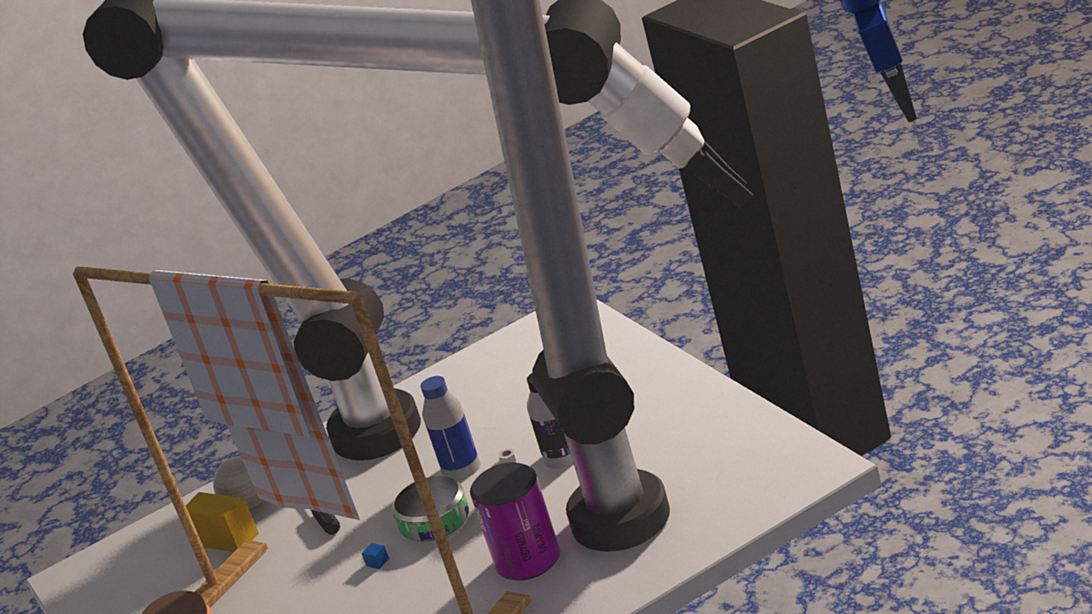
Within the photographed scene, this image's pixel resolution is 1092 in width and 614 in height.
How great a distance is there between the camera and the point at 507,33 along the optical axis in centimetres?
176.5

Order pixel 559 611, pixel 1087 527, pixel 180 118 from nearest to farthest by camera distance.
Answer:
pixel 559 611
pixel 180 118
pixel 1087 527

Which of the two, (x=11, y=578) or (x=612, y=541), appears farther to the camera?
(x=11, y=578)

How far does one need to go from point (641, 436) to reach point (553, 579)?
0.26m

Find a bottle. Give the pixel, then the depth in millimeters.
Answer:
(448, 430), 2189 millimeters

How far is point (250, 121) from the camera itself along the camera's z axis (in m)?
4.78

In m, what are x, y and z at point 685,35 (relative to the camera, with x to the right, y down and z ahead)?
(0.245, -0.478, 3.290)

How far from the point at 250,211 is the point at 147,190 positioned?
2587mm

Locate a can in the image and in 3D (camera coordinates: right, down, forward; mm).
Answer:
[514,521], at (-33, 227, 1981)

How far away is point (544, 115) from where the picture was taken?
5.935 ft

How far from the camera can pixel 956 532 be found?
3358 millimetres

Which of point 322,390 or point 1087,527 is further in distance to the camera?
point 322,390

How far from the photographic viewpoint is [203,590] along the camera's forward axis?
84.27 inches

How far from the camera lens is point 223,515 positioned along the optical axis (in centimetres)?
218.5

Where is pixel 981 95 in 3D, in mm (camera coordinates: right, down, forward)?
(1125, -546, 4837)

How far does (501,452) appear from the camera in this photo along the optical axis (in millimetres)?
2233

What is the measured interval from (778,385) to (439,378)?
1528 mm

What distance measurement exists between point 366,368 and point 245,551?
26.6 centimetres

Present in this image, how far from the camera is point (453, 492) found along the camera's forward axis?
2.14 m
